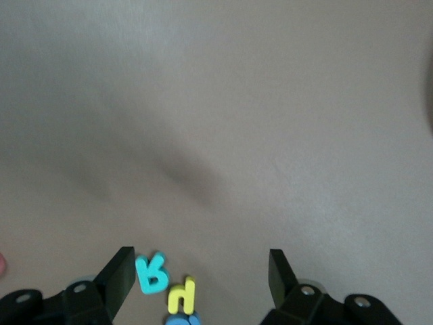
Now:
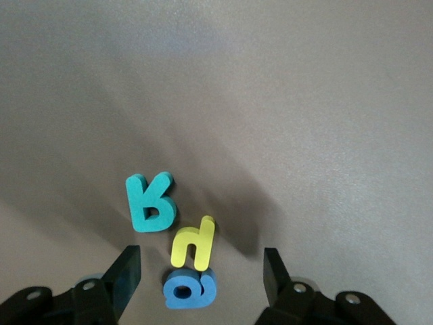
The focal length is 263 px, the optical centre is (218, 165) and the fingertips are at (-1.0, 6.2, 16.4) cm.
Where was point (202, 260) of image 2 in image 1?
[189, 306]
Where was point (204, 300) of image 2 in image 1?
out of view
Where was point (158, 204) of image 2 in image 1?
[157, 274]
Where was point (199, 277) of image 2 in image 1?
[188, 318]
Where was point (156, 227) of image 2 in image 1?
[157, 289]
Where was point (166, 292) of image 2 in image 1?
out of view
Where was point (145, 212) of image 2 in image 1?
[149, 281]
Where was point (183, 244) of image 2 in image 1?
[175, 297]
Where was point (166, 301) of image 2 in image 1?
out of view
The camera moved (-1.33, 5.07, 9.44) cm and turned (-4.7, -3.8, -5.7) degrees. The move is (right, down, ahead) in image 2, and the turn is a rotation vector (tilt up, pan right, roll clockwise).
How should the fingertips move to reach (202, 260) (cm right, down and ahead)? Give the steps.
Match in image 1: (189, 306)
Lens distortion: small, but there's too little parallax to triangulate reliably
Depth ≈ 15.4 cm
Right of the camera = (x - centre x) × depth / focal length = (202 - 218) × 15.4 / 263 = -0.9 cm
Down from the camera = (y - centre y) × depth / focal length = (260 - 165) × 15.4 / 263 = 5.6 cm
Offset = (right, down, depth) - fingertips = (-0.9, 5.6, 15.4) - (-1.0, 6.2, 16.4) = (0.1, -0.6, -1.0) cm
Between the fingers? yes
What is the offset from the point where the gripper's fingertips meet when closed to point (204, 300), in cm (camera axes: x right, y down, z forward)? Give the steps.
Match in image 1: out of view, so can't triangulate
Depth ≈ 16.1 cm
Right of the camera = (x - centre x) × depth / focal length = (204 - 218) × 16.1 / 263 = -0.9 cm
Down from the camera = (y - centre y) × depth / focal length = (300 - 165) × 16.1 / 263 = 8.3 cm
Offset = (right, down, depth) - fingertips = (-0.9, 8.3, 16.1) - (-1.0, 6.2, 16.4) = (0.1, 2.1, -0.3) cm
Between the fingers? no
